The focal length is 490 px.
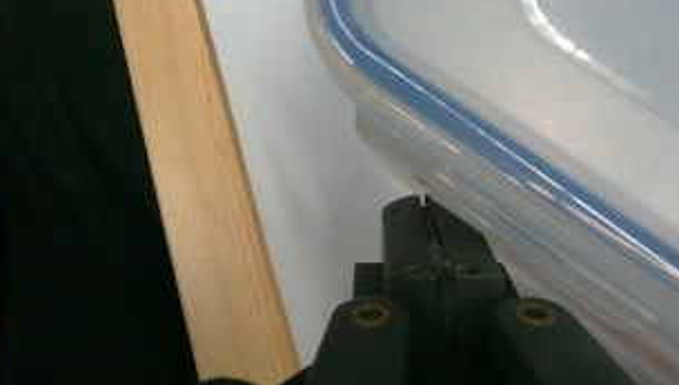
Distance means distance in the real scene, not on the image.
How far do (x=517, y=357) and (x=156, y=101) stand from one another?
0.143 metres

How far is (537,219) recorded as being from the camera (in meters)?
0.121

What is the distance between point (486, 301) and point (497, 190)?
53 millimetres

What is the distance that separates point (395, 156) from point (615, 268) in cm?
6.7

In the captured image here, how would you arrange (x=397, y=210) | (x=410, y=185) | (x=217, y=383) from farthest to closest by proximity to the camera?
(x=410, y=185), (x=397, y=210), (x=217, y=383)

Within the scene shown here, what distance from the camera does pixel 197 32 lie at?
167mm

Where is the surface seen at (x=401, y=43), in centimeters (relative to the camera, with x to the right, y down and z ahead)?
(1.9, -4.6, 14.9)

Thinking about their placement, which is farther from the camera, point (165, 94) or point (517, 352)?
point (165, 94)

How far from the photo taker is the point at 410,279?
0.078m

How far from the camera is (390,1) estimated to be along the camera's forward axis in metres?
0.155

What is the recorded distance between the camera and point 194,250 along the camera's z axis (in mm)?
153

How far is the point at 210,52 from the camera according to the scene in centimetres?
16.5

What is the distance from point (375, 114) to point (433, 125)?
1.9 cm

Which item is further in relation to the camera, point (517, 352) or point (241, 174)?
point (241, 174)

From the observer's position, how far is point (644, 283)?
115 millimetres

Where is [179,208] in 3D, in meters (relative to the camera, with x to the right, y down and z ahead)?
(-0.050, 0.005, 0.157)

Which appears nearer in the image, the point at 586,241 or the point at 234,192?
the point at 586,241

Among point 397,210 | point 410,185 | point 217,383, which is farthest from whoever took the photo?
point 410,185

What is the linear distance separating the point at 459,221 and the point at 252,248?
2.86 inches

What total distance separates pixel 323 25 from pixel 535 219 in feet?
0.271

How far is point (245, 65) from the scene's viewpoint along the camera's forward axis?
163mm

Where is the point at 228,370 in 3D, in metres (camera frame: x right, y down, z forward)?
(-0.032, 0.052, 0.142)

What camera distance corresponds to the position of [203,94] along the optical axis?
16.3 centimetres
